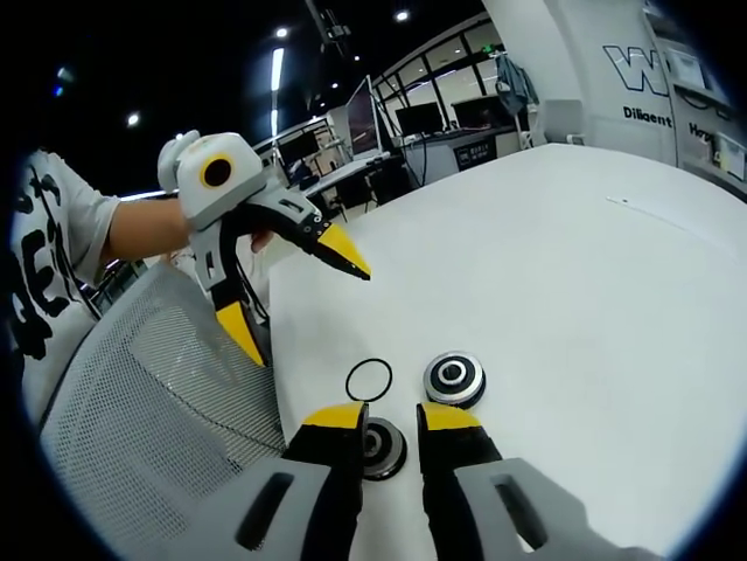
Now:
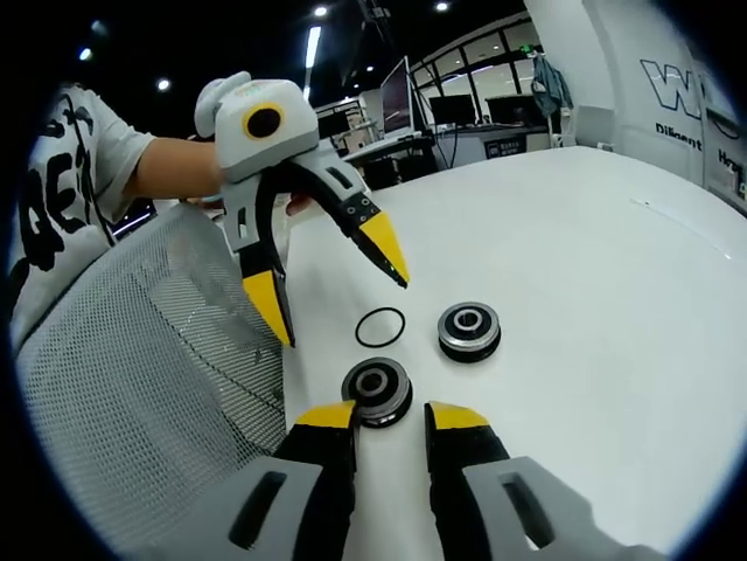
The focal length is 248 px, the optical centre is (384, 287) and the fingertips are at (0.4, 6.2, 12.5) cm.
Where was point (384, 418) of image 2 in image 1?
[382, 473]
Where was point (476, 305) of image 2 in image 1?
[459, 354]
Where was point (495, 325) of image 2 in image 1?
[479, 374]
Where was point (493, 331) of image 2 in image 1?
[477, 381]
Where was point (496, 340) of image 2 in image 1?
[482, 387]
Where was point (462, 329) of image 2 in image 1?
[447, 383]
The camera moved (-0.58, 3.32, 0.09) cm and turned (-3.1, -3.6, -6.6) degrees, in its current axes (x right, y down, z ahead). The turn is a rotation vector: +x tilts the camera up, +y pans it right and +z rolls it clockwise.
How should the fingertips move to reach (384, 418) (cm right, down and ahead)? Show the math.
In image 1: (382, 473)
Lens distortion: too large to triangulate
Depth by eye ≈ 12.4 cm
Right of the camera ≈ 0.0 cm
Down from the camera ≈ 7.3 cm
From the fingertips = (right, down, depth) - fingertips = (0.0, 7.3, 12.4) - (0.4, 6.2, 12.5) = (-0.4, 1.1, -0.1) cm
Between the fingers? maybe
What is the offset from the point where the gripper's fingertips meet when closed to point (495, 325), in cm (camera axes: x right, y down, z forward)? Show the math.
In image 1: (479, 374)
Lens distortion: too large to triangulate
Depth by eye ≈ 14.6 cm
Right of the camera ≈ 7.1 cm
Down from the camera ≈ 2.4 cm
From the fingertips = (right, down, depth) - fingertips = (7.1, 2.4, 14.6) - (0.4, 6.2, 12.5) = (6.7, -3.8, 2.1) cm
Between the fingers? no
